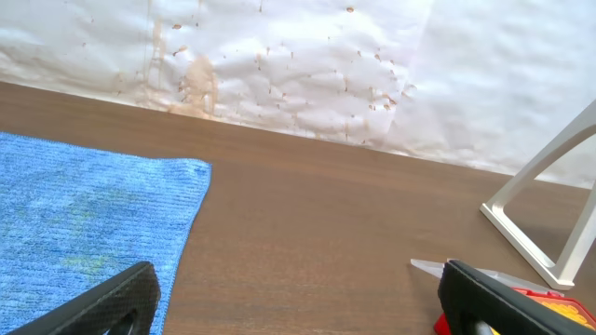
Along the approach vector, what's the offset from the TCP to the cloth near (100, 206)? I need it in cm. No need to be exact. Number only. 19
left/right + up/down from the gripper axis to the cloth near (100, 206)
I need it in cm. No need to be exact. 22 left and 11 down
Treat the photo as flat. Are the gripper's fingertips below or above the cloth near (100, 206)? below
